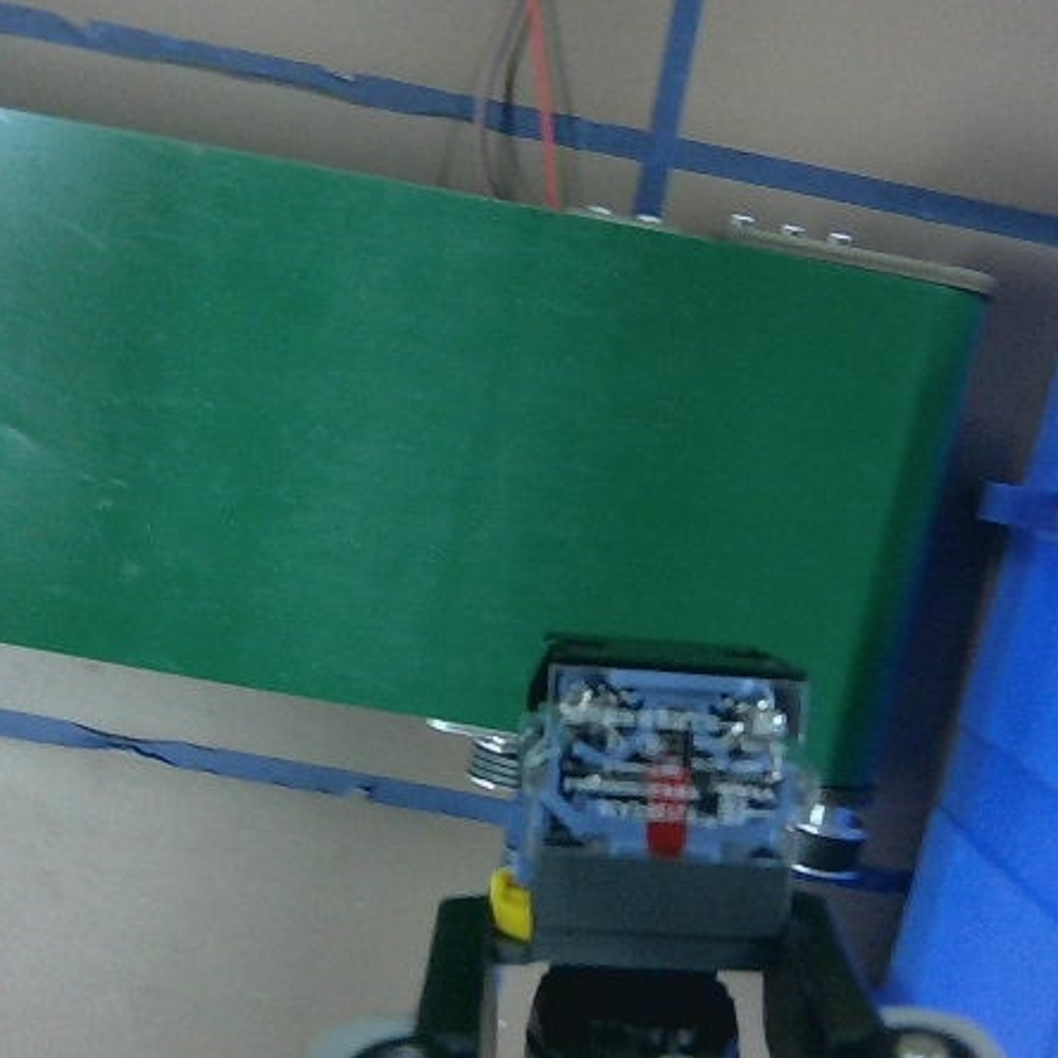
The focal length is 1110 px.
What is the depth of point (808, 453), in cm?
31.8
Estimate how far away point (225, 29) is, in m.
0.368
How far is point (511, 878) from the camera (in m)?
0.153
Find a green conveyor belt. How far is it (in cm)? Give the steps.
Location: (141, 401)
Edges: (289, 689), (381, 182)
Size in the image = √((381 - 289)² + (689 - 182)²) = 515 px
Real size ≈ 14.6 cm
Distance = focal length × real size / size in the image = 1110 × 14.6 / 515 = 31.5 cm
